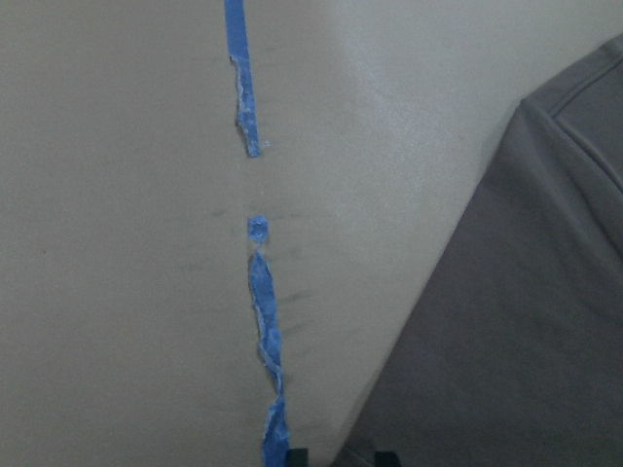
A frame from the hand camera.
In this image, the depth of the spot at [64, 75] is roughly 20.7 cm.
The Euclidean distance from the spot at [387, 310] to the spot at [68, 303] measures 12.2 cm.
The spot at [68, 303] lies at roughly 16.6 cm from the camera.
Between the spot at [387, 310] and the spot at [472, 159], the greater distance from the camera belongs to the spot at [472, 159].
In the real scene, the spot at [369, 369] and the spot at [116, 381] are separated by 9.1 cm, point to point.
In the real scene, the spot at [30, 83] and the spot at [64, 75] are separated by 1.5 cm, point to point.
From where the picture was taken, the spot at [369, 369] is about 17.3 cm away.
